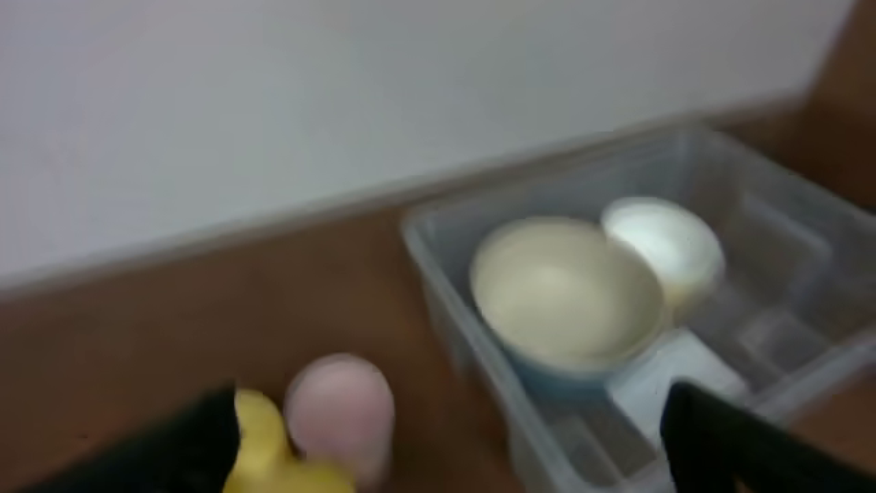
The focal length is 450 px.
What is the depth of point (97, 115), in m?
0.449
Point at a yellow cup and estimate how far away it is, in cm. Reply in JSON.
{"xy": [263, 437], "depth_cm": 32.0}
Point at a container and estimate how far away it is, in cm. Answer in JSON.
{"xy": [815, 260], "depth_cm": 43.1}
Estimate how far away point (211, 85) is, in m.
0.470
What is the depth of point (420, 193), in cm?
65.7
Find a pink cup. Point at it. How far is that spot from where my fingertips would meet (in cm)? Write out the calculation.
Where the fingertips would meet: at (436, 404), depth ≈ 9.5 cm
Pink cup: at (340, 410), depth ≈ 34.0 cm
Forward = object depth − fingertip depth = 34.0 − 9.5 = 24.5 cm
Right of the fingertips ≈ -7.7 cm
Down from the fingertips ≈ 9.1 cm
Total distance = √(forward² + right² + down²) = √(24.5² + (-7.7)² + 9.1²) = 27.2 cm
